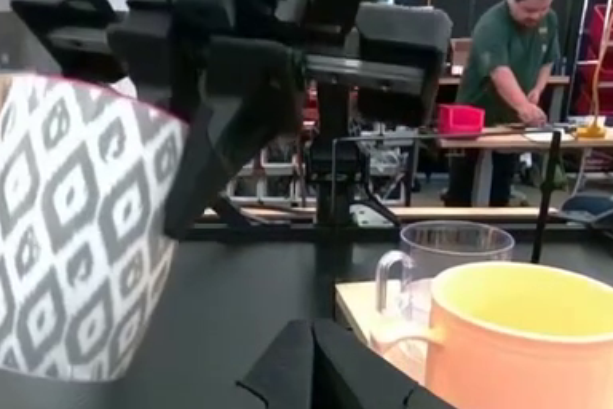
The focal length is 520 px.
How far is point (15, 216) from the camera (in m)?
0.18
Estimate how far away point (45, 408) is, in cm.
39.1
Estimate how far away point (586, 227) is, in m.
0.73
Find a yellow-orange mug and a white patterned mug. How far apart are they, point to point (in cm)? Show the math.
Yellow-orange mug: at (527, 336), depth ≈ 20.3 cm
White patterned mug: at (80, 150), depth ≈ 18.1 cm
Gap across the image ≈ 18.3 cm
Depth gap = 20.3 - 18.1 = 2.2 cm
Straight-line distance = √(gap across the image² + depth gap²) = √(18.3² + 2.2²) = 18.4 cm
